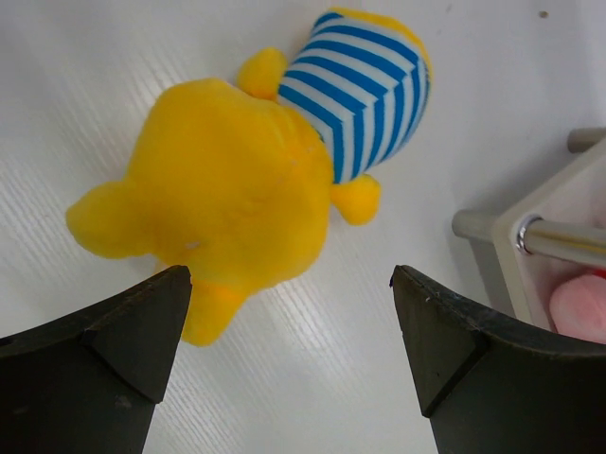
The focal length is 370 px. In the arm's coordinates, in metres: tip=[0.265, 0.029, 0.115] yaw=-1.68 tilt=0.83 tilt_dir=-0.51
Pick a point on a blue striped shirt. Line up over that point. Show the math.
Blue striped shirt: at (358, 78)
Where the gripper would land: (266, 257)
Error right in the image ≈ 0.046 m
Error up in the image ≈ 0.086 m
Image right, in the arm's axes = (cos(yaw), sin(yaw)) = (cos(-1.68), sin(-1.68)) = (-0.109, -0.994)
Image up, in the arm's axes = (-sin(yaw), cos(yaw)) = (0.994, -0.109)
Move = error right × image right + error up × image up = 0.046 × (-0.109, -0.994) + 0.086 × (0.994, -0.109) = (0.080, -0.055) m
Goal = tip + move = (0.265, 0.029) + (0.080, -0.055) = (0.345, -0.026) m
Length of the move = √(0.080² + (-0.055)²) = 0.097 m
Lined up before moving (within 0.02 m)? 0.097 ≥ 0.02, so no
